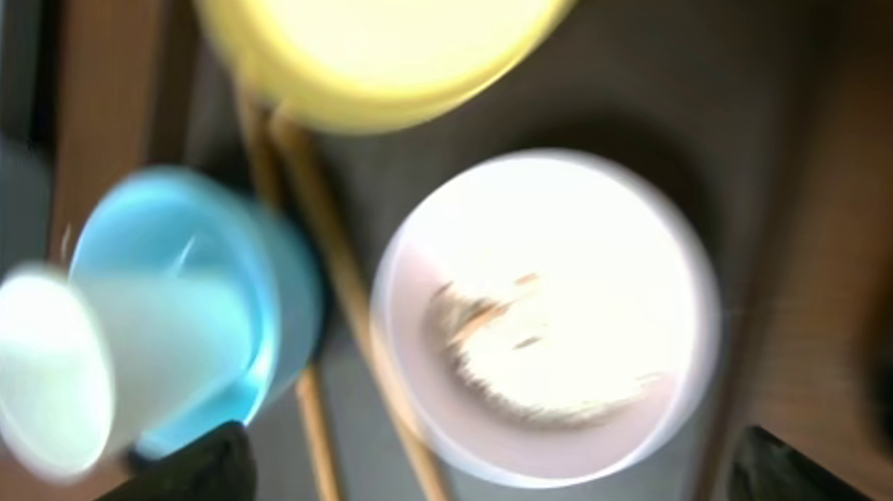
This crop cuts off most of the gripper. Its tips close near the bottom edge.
Counting only the direction the gripper points, the white bowl @ x=551, y=211 is ahead of the jaw tips by 0.16 meters.
